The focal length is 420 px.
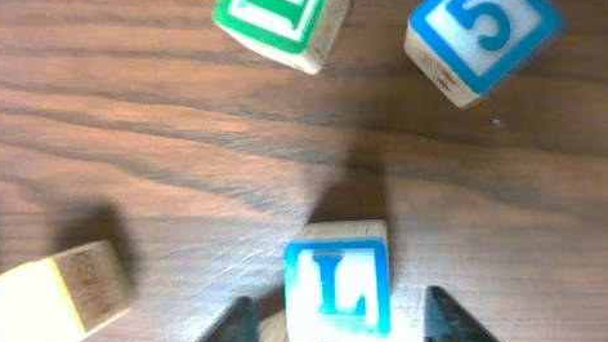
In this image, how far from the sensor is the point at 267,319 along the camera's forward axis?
157 mm

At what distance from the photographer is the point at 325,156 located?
151mm

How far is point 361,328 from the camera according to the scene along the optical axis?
12.1 centimetres

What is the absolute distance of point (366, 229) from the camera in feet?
0.46

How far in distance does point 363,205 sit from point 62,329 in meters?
0.11

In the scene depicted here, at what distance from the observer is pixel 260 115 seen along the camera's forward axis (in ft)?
0.51

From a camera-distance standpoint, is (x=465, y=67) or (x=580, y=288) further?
(x=580, y=288)

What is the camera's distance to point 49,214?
17.4cm

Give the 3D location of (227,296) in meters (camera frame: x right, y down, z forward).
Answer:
(-0.029, 0.048, 0.161)

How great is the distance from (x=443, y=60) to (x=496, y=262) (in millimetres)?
75

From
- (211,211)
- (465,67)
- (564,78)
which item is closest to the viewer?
(465,67)

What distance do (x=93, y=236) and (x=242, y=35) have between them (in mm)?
104

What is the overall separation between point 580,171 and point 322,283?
95mm

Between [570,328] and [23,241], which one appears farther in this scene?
[23,241]

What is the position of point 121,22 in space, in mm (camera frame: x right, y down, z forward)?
(-69, -57, 164)

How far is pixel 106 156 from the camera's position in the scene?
16.8 centimetres

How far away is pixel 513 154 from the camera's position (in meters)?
0.14

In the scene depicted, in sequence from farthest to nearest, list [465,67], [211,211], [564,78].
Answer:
[211,211] > [564,78] > [465,67]

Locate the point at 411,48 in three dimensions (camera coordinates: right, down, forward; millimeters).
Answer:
(34, -39, 131)

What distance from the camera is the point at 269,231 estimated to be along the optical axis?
0.514 feet

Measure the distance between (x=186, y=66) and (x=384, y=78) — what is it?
0.242 ft

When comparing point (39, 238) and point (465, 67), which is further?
point (39, 238)

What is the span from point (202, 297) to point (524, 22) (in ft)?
0.47
